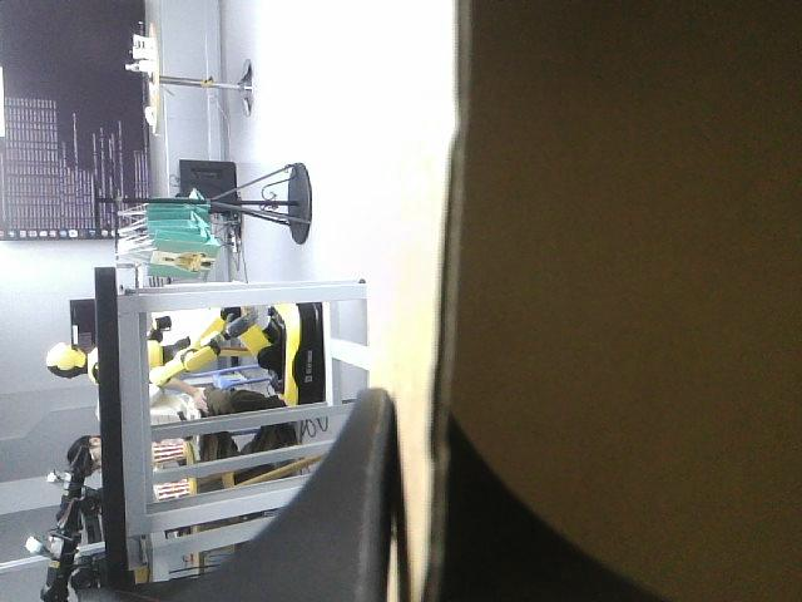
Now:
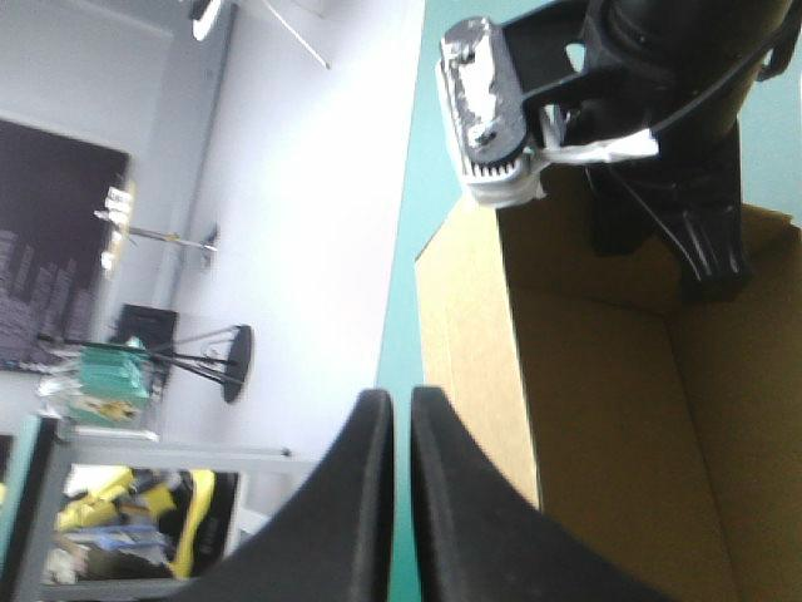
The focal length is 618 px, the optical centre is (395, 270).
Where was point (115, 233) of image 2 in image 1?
[150, 85]
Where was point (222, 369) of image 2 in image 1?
[285, 210]
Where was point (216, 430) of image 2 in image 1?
[292, 269]
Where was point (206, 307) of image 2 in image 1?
[258, 152]
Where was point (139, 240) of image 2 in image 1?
[175, 89]
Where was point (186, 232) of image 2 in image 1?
[221, 75]
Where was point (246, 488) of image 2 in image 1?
[330, 317]
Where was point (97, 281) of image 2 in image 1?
[147, 140]
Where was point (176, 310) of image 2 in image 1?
[232, 160]
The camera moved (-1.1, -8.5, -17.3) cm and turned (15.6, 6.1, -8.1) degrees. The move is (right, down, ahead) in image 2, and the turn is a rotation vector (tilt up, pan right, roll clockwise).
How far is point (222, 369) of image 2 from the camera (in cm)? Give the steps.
Match in image 1: (285, 210)
Lens distortion: small
With the camera's turn undone = (285, 210) rotated by (-15.6, -6.1, 8.1) degrees = (212, 359)
Parallax in x = 212 - 222 = -10 px
Pixels from centre = 212 - 395 = -183 px
Depth = (focal length * move right - pixels from centre * move ahead) / parallax = (618 * (-1.1) - (-183) * (-17.3)) / (-10) = (-679.8 - 3165.9) / (-10) = -3845.7 / (-10) = 384.6 cm
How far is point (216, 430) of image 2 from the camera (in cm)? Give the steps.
Match in image 1: (292, 269)
Lens distortion: small
With the camera's turn undone = (292, 269) rotated by (-15.6, -6.1, 8.1) degrees = (207, 423)
Parallax in x = 207 - 216 = -9 px, too small to triangulate
Depth by eye ~ 374.0 cm
